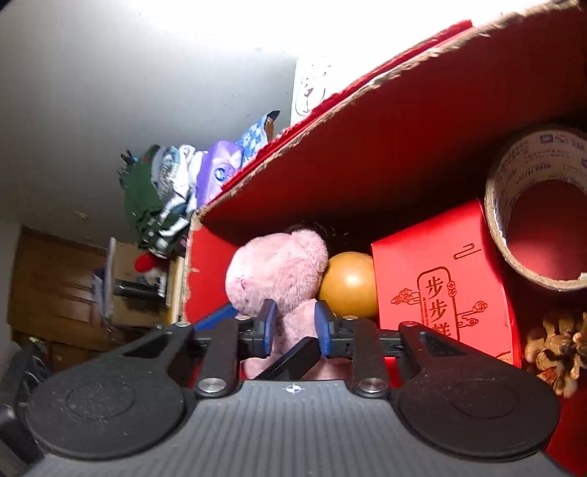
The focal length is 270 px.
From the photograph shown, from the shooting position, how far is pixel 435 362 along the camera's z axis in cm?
6.0

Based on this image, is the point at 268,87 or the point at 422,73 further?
the point at 268,87

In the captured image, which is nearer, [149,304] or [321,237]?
[321,237]

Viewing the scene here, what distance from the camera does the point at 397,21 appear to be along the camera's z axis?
0.233m

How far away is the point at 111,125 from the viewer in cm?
62.0

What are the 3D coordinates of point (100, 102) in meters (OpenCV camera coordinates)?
(-0.526, -0.366, 0.529)

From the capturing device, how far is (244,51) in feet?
1.451

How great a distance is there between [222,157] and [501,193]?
1.637ft

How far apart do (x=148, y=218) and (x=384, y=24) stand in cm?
60.6

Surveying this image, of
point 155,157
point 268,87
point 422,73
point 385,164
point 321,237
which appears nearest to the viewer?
point 422,73

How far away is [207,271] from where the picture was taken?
0.732 ft

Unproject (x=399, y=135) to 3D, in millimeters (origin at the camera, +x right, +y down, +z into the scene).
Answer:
(49, -49, 117)

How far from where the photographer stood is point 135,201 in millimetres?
584

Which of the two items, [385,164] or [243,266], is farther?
[243,266]

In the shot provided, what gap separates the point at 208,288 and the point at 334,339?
0.151 metres

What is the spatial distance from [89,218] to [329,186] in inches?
66.62

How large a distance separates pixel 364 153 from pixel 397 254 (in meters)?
0.066

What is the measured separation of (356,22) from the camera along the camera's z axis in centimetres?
30.4

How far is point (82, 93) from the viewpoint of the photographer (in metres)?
0.477

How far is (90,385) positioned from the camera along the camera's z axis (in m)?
0.044

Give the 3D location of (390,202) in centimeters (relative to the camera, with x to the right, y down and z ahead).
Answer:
(6.4, -2.5, 17.7)

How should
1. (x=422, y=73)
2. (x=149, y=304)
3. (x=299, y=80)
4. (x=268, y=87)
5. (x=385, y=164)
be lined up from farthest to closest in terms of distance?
(x=149, y=304) > (x=268, y=87) > (x=299, y=80) > (x=385, y=164) > (x=422, y=73)

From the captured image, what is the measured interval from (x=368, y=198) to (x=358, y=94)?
85 mm
